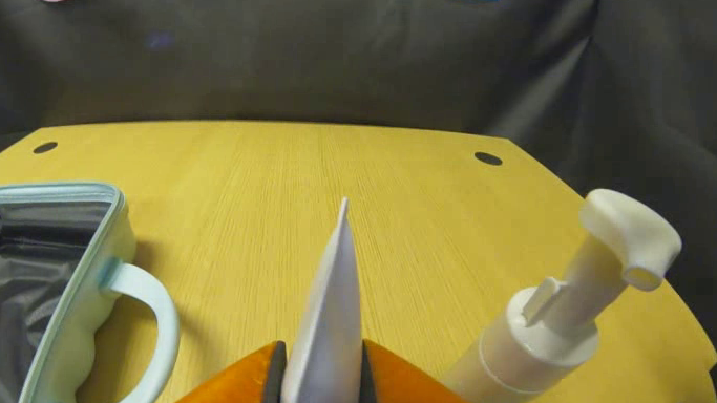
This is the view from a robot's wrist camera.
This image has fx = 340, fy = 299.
**Question:** What margin of depth does the spot at <386, 17> have over the spot at <114, 264> in centimeters? Leave out the unit.
**Answer:** 33.9

**Question:** What distance separates the table seen at <285, 181> from the camera in centimeters? Leave out the unit.
**Answer:** 41.7

**Question:** The table seen at <285, 181> to the spot at <461, 62>, how far in centimeters? Leave out the unit.
**Answer:** 45.9

**Question:** How far does the camera sit from the spot at <489, 81> in centimeters? Leave out the unit.
**Answer:** 63.4

